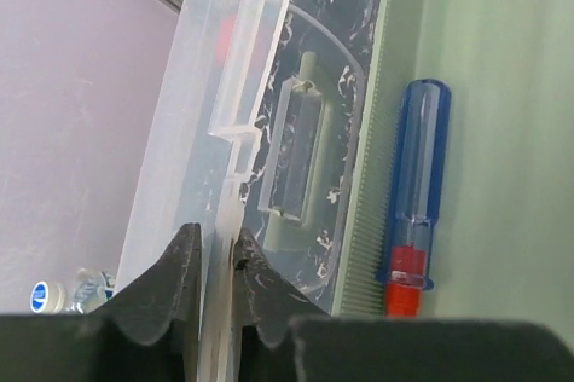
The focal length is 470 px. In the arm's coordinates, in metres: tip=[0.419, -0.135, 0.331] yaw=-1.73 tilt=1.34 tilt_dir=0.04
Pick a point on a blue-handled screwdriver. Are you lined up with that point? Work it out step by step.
Blue-handled screwdriver: pixel (416, 198)
Where the gripper would land if it went straight down: (404, 294)
Offset right in the image: about 0.015 m
Offset up in the image: about 0.054 m
Image right, in the arm's axes = (cos(yaw), sin(yaw)) = (cos(-1.73), sin(-1.73)) = (-0.159, -0.987)
Image up, in the arm's axes = (-sin(yaw), cos(yaw)) = (0.987, -0.159)
Move = offset right * image right + offset up * image up = 0.015 * (-0.159, -0.987) + 0.054 * (0.987, -0.159) = (0.051, -0.023) m
Target = tip + move = (0.419, -0.135) + (0.051, -0.023) = (0.470, -0.158) m
Distance to move = sqrt(0.051^2 + (-0.023)^2) = 0.056 m
Lined up (within 0.02 m)? 0.056 >= 0.02, so no
